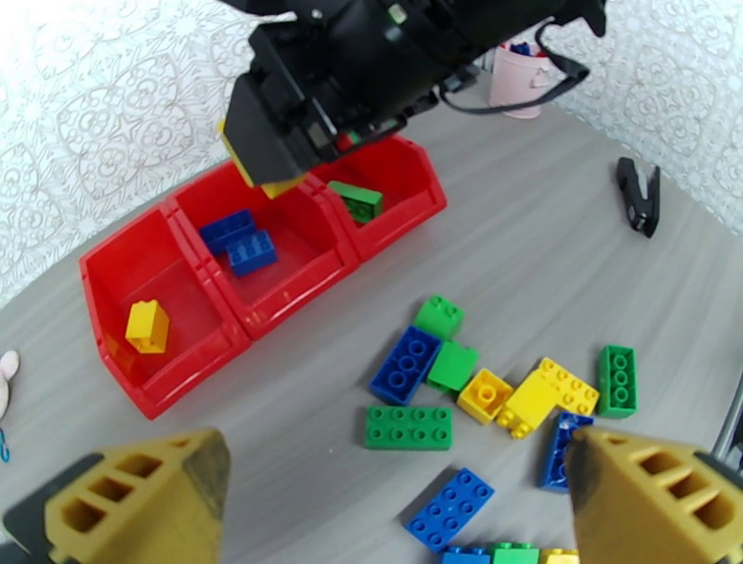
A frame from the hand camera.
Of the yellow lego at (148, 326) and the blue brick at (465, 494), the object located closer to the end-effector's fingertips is the blue brick.
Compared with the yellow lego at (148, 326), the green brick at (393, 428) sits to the right in the photo.
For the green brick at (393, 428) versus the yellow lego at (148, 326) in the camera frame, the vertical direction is down.
